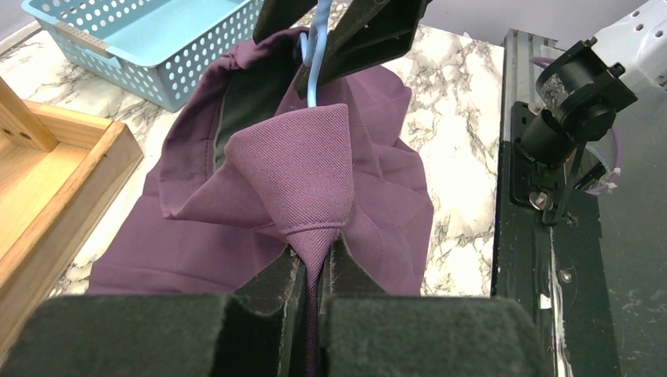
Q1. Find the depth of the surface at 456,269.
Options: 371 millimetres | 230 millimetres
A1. 371 millimetres

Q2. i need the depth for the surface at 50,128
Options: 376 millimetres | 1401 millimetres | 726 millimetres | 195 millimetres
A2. 376 millimetres

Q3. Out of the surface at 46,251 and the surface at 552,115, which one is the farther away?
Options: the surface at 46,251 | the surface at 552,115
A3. the surface at 552,115

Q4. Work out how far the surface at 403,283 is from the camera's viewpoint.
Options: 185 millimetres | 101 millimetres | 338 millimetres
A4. 338 millimetres

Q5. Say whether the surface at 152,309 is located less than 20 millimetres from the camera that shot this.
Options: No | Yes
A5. No

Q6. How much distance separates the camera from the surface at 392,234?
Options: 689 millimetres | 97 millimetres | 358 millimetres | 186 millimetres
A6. 358 millimetres

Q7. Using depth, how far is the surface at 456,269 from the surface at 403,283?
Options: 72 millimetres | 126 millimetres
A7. 72 millimetres

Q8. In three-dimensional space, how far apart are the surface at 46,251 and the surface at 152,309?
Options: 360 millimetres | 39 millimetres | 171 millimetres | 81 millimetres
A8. 360 millimetres

